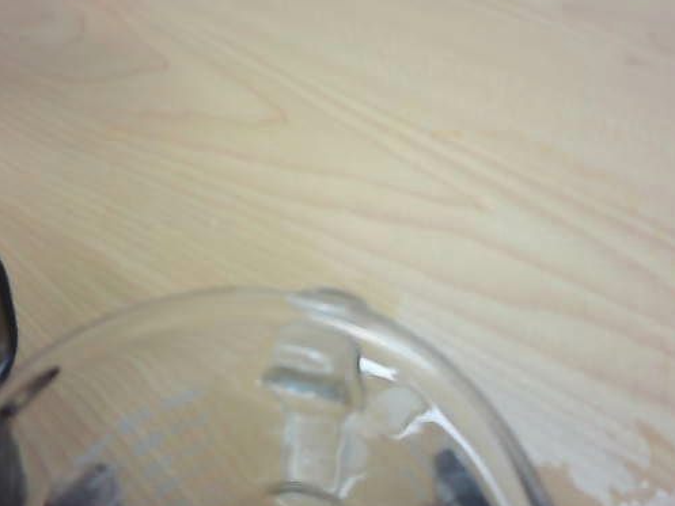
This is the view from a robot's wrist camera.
Q1. Who is nearer to the camera, pixel (x=285, y=8) or pixel (x=622, y=125)?
A1. Pixel (x=622, y=125).

Q2. What's the depth of pixel (x=103, y=205) in this frame?
A2. 213 millimeters.

Q3. At what distance from the camera does pixel (x=135, y=261) appear?
A3. 193 millimeters.

